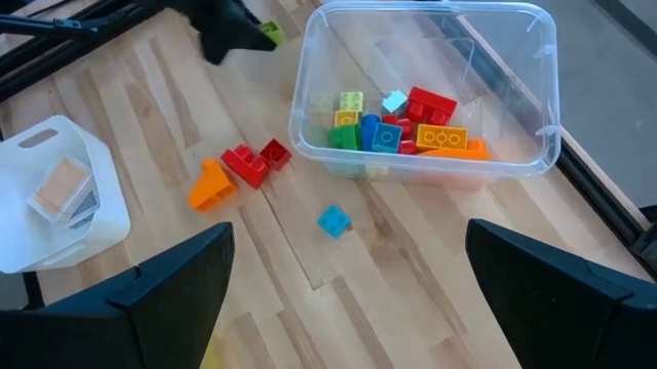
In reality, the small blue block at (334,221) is 34 mm wide.
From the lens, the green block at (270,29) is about 450 mm away.
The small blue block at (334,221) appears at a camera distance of 439 mm.
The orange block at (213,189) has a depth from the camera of 464 mm.
